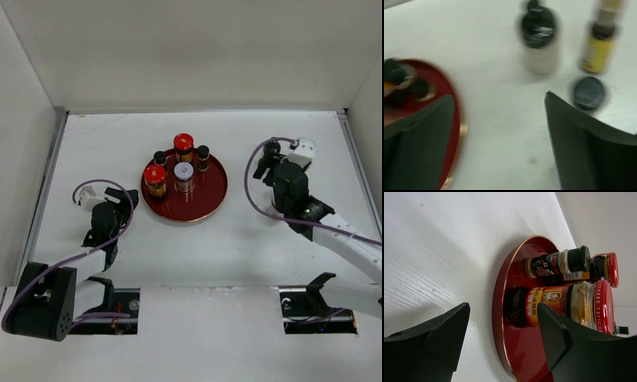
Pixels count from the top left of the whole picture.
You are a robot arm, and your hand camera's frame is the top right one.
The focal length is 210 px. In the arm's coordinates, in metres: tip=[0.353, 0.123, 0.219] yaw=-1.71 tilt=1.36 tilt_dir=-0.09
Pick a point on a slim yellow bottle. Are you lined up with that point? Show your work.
Slim yellow bottle: at (599, 33)
Where the gripper would land, going straight down: (537, 142)
Error right in the picture ≈ 0.101 m
Error up in the picture ≈ 0.108 m
Picture right, in the arm's axes = (cos(yaw), sin(yaw)) = (cos(-1.71), sin(-1.71)) = (-0.139, -0.990)
Picture up, in the arm's axes = (-sin(yaw), cos(yaw)) = (0.990, -0.139)
Move = error right × picture right + error up × picture up = 0.101 × (-0.139, -0.990) + 0.108 × (0.990, -0.139) = (0.093, -0.115) m
Target = tip + move = (0.353, 0.123) + (0.093, -0.115) = (0.446, 0.008) m
Distance to move = √(0.093² + (-0.115)²) = 0.148 m
Lined up (within 0.02 m)? 0.148 ≥ 0.02, so no
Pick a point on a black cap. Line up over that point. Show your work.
Black cap: at (539, 43)
Where the gripper would land, going straight down: (537, 142)
Error right in the picture ≈ 0.027 m
Error up in the picture ≈ 0.112 m
Picture right, in the arm's axes = (cos(yaw), sin(yaw)) = (cos(-1.71), sin(-1.71)) = (-0.139, -0.990)
Picture up, in the arm's axes = (-sin(yaw), cos(yaw)) = (0.990, -0.139)
Move = error right × picture right + error up × picture up = 0.027 × (-0.139, -0.990) + 0.112 × (0.990, -0.139) = (0.107, -0.042) m
Target = tip + move = (0.353, 0.123) + (0.107, -0.042) = (0.460, 0.081) m
Distance to move = √(0.107² + (-0.042)²) = 0.115 m
Already lined up (within 0.02 m)? 0.115 ≥ 0.02, so no
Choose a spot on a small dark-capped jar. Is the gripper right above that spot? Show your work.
Small dark-capped jar: at (589, 93)
Where the gripper would land, going straight down: (537, 142)
Error right in the picture ≈ 0.076 m
Error up in the picture ≈ 0.033 m
Picture right, in the arm's axes = (cos(yaw), sin(yaw)) = (cos(-1.71), sin(-1.71)) = (-0.139, -0.990)
Picture up, in the arm's axes = (-sin(yaw), cos(yaw)) = (0.990, -0.139)
Move = error right × picture right + error up × picture up = 0.076 × (-0.139, -0.990) + 0.033 × (0.990, -0.139) = (0.022, -0.080) m
Target = tip + move = (0.353, 0.123) + (0.022, -0.080) = (0.375, 0.043) m
Distance to move = √(0.022² + (-0.080)²) = 0.083 m
Lined up (within 0.02 m)? 0.083 ≥ 0.02, so no
